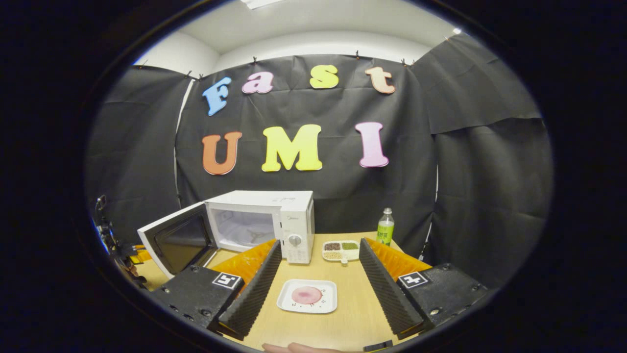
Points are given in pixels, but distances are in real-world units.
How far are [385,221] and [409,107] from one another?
812mm

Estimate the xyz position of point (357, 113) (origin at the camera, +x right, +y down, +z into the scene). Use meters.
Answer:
(0.244, -0.435, 0.812)

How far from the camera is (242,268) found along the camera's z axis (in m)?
0.082

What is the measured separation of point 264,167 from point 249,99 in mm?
537

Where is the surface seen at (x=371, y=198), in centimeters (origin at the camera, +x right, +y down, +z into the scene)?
(31.2, 11.6, 82.4)

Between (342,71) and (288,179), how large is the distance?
87.6cm

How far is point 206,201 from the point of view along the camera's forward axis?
0.499 metres

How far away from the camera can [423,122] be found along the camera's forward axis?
754mm

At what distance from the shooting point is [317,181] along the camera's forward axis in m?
0.850

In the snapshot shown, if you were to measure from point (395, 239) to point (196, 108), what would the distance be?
5.479ft

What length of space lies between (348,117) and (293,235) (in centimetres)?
74.4

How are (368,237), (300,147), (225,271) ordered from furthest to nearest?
(300,147) → (368,237) → (225,271)

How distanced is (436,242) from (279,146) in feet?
3.875

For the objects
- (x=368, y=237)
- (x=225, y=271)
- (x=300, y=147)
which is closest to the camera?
(x=225, y=271)

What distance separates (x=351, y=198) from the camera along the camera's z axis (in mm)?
830

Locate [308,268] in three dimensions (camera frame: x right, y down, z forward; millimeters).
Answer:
(-24, 350, 468)

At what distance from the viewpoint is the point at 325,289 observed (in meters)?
0.341

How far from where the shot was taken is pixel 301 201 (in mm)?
543

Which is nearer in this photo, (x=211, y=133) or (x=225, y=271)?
(x=225, y=271)

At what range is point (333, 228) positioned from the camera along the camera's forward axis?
33.43 inches

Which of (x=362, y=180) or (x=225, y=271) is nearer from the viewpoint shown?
(x=225, y=271)

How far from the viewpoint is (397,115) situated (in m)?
0.770
